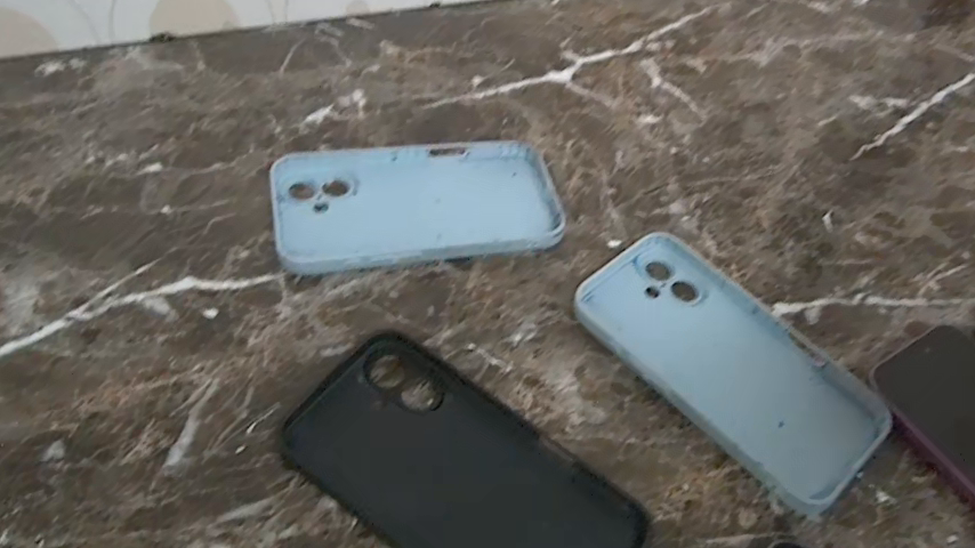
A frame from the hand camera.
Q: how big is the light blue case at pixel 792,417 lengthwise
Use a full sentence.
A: A ruler laid along the light blue case at pixel 792,417 would read about 6.0 inches.
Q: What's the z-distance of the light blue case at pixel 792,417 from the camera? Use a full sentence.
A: The depth of the light blue case at pixel 792,417 is 14.1 inches.
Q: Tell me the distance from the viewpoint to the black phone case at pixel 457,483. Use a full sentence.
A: The camera is separated from the black phone case at pixel 457,483 by 12.4 inches.
